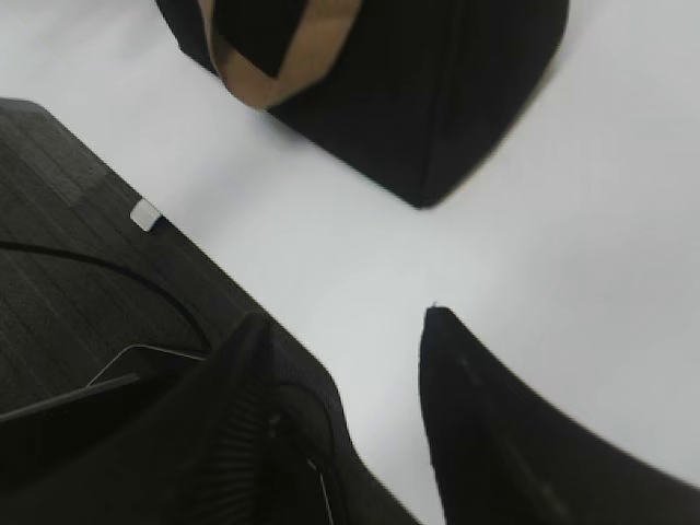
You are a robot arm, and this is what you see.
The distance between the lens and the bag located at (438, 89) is 27.0 centimeters.
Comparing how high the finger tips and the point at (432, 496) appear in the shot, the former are higher.
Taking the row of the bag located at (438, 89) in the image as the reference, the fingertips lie below it.
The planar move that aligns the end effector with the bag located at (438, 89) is 4.9 centimeters right and 3.2 centimeters up.
